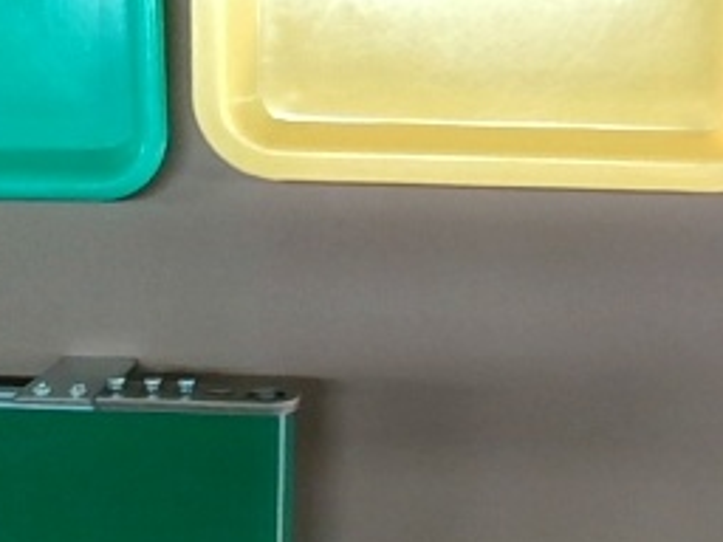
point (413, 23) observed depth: 49.5 cm
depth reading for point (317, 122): 50.7 cm
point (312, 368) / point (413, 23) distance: 16.8 cm
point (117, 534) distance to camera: 48.0 cm
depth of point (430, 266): 51.3 cm
